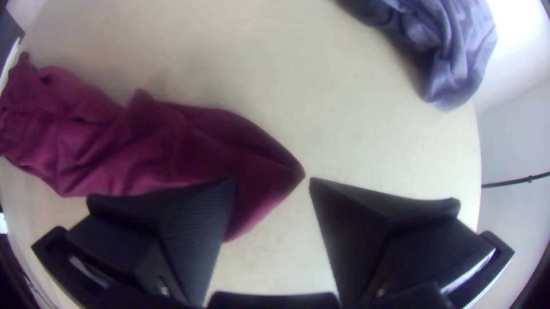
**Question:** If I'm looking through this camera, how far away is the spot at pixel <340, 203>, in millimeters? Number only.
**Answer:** 71

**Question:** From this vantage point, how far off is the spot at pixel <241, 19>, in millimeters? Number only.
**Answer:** 162

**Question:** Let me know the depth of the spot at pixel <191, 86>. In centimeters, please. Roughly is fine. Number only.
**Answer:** 14

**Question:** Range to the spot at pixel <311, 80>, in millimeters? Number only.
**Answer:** 153

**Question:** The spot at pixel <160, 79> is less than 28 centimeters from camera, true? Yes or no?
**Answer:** Yes.

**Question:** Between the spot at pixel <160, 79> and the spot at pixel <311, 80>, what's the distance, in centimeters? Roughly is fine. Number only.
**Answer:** 12

